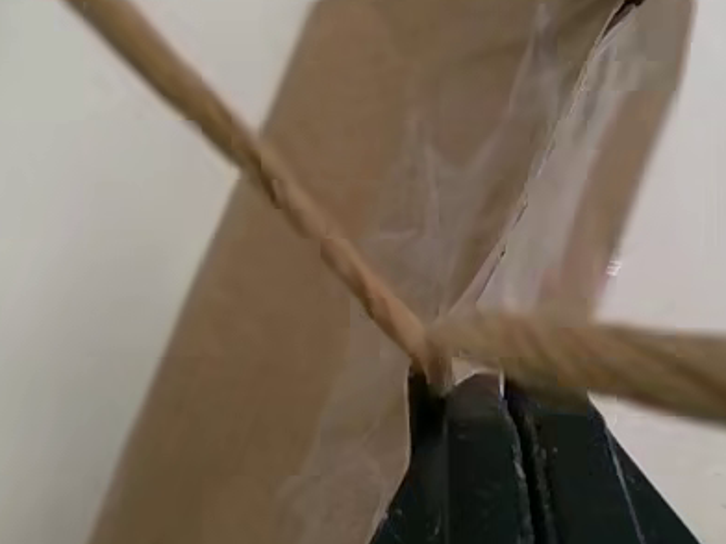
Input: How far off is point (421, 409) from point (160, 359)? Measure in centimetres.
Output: 12.2 cm.
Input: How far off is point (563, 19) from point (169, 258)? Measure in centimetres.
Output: 11.6 cm.
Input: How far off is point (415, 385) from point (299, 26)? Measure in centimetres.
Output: 17.1 cm.
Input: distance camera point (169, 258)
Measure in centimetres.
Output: 19.2 cm.
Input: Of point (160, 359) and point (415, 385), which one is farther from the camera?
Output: Point (160, 359).
